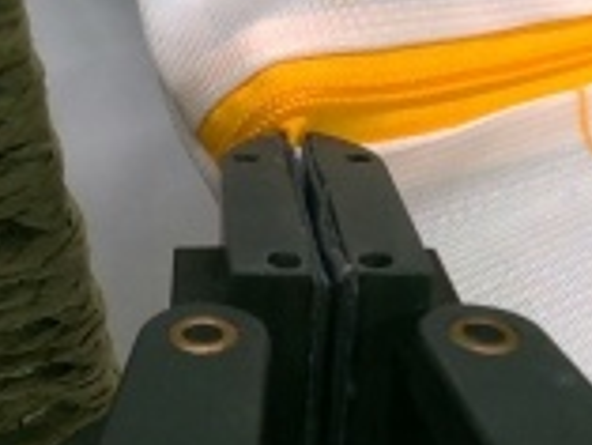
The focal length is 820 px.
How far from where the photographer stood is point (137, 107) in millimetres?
181

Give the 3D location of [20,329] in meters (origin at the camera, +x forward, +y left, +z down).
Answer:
(0.097, 0.033, 0.013)

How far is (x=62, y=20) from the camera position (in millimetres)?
198

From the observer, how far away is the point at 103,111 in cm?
18.0

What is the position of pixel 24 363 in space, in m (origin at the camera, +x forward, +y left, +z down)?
(0.102, 0.034, 0.018)

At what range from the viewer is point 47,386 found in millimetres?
107

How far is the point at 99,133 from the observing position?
0.17 metres

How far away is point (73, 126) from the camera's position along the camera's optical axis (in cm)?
17.7

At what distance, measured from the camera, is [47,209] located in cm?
8.2

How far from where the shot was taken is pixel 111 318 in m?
0.15

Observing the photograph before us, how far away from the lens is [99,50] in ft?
0.63
